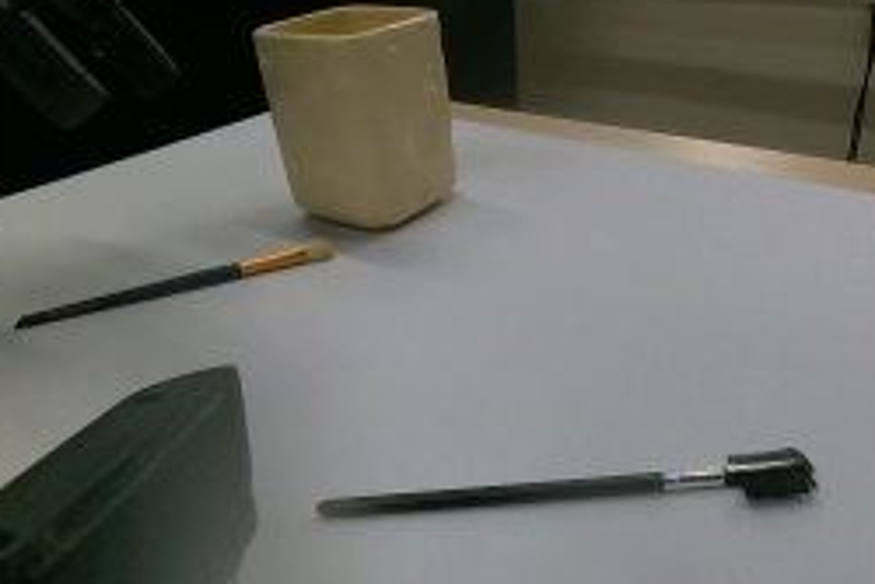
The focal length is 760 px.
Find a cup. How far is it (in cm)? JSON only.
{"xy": [351, 61], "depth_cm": 38.6}
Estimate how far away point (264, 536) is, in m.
0.25
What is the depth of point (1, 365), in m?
0.34
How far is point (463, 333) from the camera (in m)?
0.34
